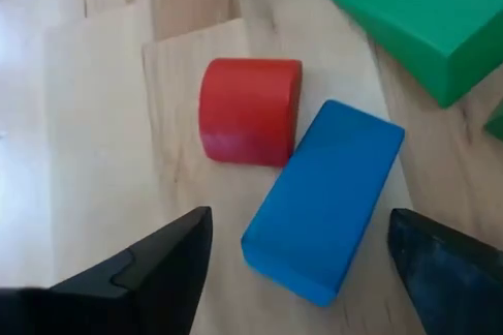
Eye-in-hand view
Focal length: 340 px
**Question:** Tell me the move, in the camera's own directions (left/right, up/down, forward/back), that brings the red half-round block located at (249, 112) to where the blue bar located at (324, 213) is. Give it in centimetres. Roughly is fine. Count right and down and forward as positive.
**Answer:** [2, 3, 0]

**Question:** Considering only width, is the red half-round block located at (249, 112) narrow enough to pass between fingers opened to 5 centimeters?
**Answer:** Yes.

